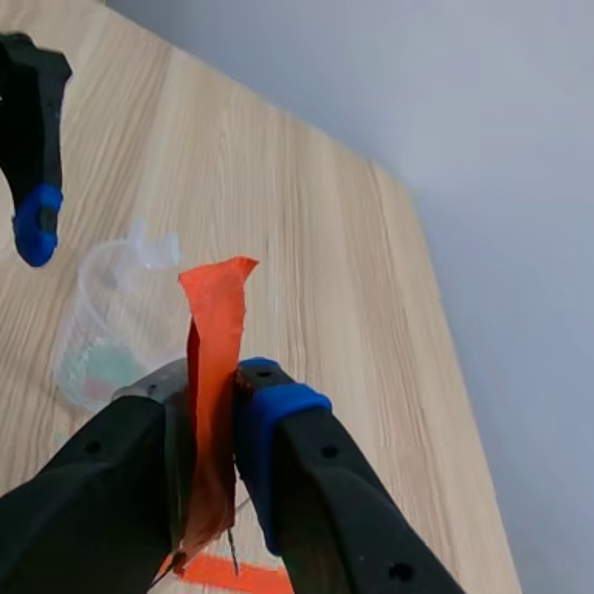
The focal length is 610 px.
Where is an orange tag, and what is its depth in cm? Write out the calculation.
Position in the image: (213, 287)
Endpoints: (192, 556), (219, 264)
Span in pixels = √((219 − 192)² + (556 − 264)²) = 293 px
Actual span ≈ 5.8 cm
Depth = focal length × actual span ÷ span in pixels = 610 × 5.8 ÷ 293 = 12.1 cm
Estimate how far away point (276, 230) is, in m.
0.647
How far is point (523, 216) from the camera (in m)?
0.855
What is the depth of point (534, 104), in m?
0.784
